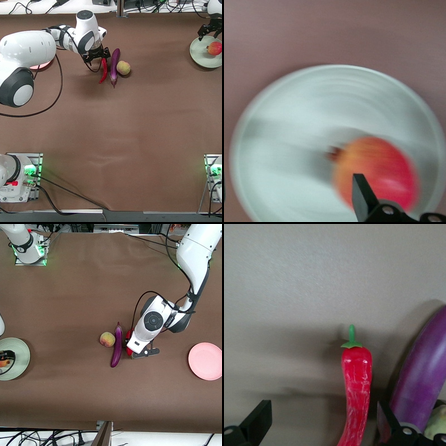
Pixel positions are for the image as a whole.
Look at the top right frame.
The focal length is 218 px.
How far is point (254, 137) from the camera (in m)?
0.24
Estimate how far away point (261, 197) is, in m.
0.26
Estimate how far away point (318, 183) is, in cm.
25.9
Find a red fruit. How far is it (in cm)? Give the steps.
Position in the image: (377, 173)
Opposite edges: (333, 171), (416, 175)
Size in pixels = √((416 − 333)² + (175 − 171)²) = 83 px
Actual size ≈ 7.5 cm
Distance = focal length × actual size / size in pixels = 218 × 7.5 / 83 = 19.7 cm
